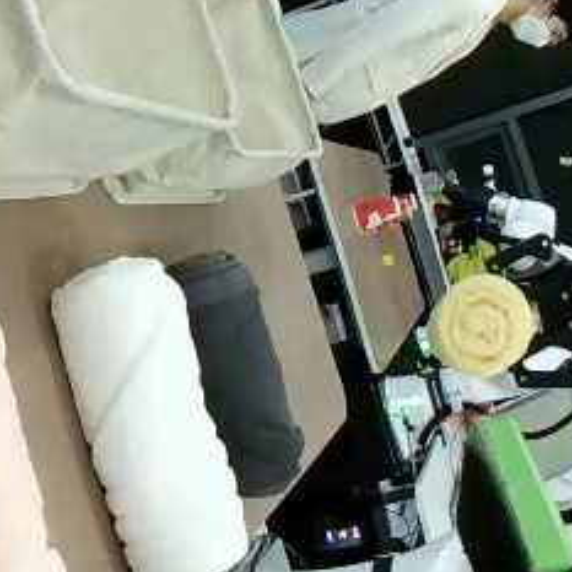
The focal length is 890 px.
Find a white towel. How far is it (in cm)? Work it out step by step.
Position in the image: (148, 423)
Opposite edges: (90, 441), (208, 408)
Size in the image = sqrt((208 - 90)^2 + (441 - 408)^2) = 123 px
Physical size ≈ 7.7 cm
Depth = focal length * physical size / size in the image = 890 * 7.7 / 123 = 55.7 cm
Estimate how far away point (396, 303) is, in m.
2.451
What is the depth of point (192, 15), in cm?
63.3
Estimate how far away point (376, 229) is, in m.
2.519
